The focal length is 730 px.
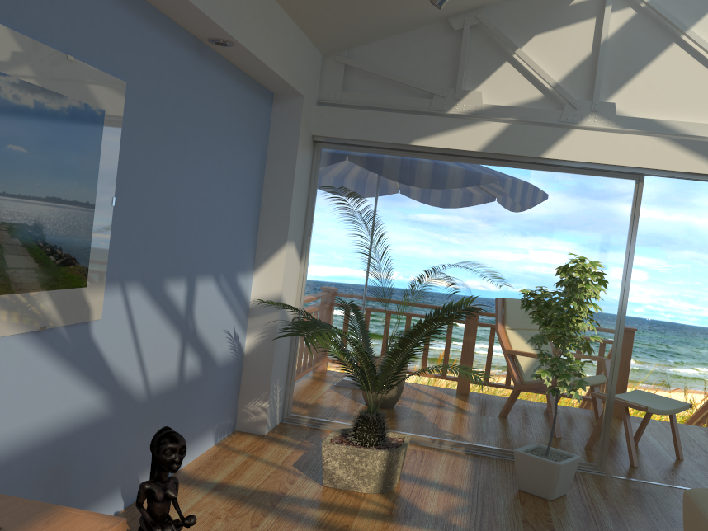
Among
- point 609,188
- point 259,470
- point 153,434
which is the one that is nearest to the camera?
point 153,434

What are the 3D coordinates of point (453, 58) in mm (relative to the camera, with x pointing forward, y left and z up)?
(4885, -666, 1383)

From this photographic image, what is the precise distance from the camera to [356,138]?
491 cm

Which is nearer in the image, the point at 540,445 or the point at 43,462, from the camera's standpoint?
the point at 43,462

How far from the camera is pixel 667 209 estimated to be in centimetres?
1083

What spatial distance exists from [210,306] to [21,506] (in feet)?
6.53

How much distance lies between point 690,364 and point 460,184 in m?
7.50

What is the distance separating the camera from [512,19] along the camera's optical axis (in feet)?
15.8

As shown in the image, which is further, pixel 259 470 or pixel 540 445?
pixel 540 445

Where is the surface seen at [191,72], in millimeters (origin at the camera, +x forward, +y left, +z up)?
(3468, 765, 909)

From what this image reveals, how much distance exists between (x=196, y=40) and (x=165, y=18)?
1.11ft

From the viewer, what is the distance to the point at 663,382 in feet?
35.6

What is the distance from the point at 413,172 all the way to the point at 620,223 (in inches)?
54.9

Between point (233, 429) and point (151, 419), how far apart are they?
1.30 metres

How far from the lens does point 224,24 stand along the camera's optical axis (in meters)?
3.27

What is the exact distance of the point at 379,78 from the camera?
498 cm

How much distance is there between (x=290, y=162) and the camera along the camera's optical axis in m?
4.69

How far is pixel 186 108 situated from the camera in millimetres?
3464

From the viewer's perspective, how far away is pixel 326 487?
3923 mm

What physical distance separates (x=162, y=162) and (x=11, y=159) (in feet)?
3.45

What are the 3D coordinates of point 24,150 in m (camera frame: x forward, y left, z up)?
(2.32, 1.04, 0.36)

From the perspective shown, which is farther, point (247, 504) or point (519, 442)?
point (519, 442)

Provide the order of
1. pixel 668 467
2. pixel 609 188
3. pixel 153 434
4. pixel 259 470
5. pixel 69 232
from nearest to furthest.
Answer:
pixel 69 232 < pixel 153 434 < pixel 259 470 < pixel 609 188 < pixel 668 467
